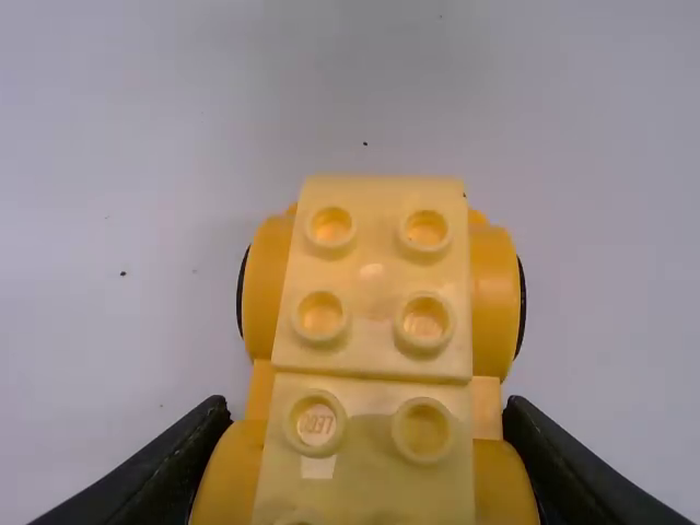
The width across the pale yellow block at <375, 303> works out to 3 centimeters.
